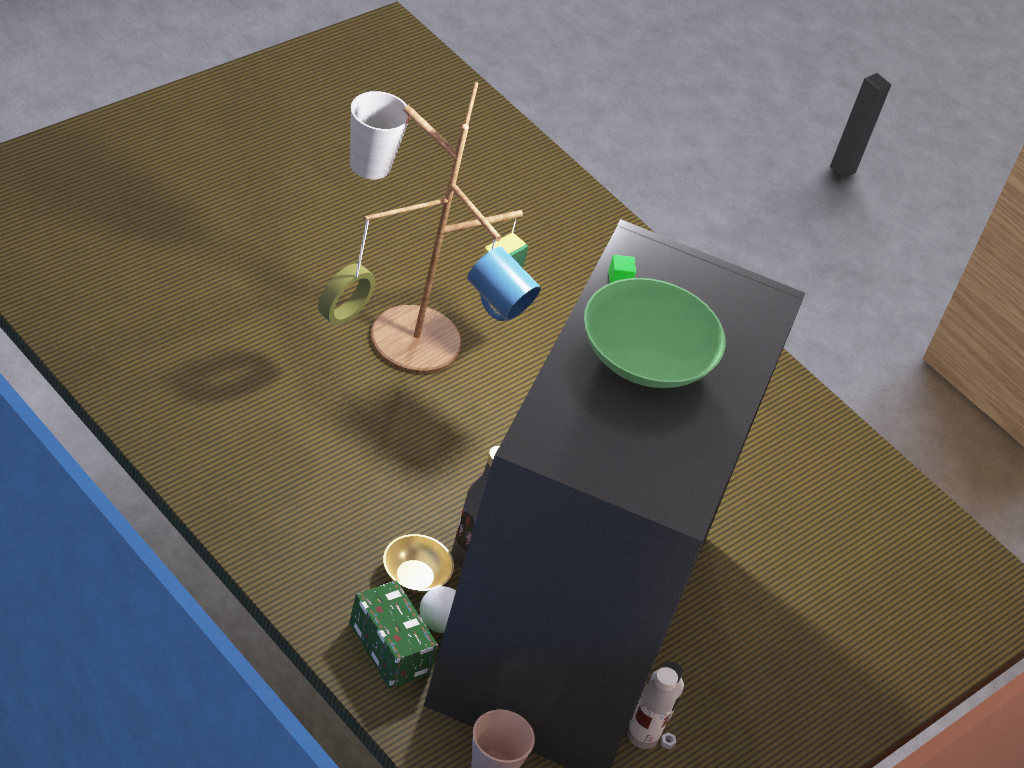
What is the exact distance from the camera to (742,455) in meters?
3.504

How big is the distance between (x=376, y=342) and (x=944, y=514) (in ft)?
3.131

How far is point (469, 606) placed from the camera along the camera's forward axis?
2.874 m

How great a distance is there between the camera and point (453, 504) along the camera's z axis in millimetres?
3315

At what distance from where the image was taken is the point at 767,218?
5000 mm

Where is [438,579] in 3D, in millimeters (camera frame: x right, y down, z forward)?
(-108, 287, 3197)

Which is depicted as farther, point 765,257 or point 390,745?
point 765,257

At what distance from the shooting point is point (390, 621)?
3.051 meters

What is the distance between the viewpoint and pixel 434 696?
302.7 cm

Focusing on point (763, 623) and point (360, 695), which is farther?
point (763, 623)

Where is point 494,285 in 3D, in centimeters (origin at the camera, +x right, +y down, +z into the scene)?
(-2.6, -14.5, 320.7)

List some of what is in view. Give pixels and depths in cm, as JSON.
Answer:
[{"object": "bowl", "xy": [418, 563], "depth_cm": 321.8}]

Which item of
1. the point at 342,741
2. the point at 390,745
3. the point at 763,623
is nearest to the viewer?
the point at 390,745

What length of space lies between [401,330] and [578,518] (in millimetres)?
915

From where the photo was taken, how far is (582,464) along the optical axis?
268.8 cm

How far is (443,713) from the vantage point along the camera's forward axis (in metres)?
3.045

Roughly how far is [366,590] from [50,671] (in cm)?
49.9

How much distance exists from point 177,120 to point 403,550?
100.8cm
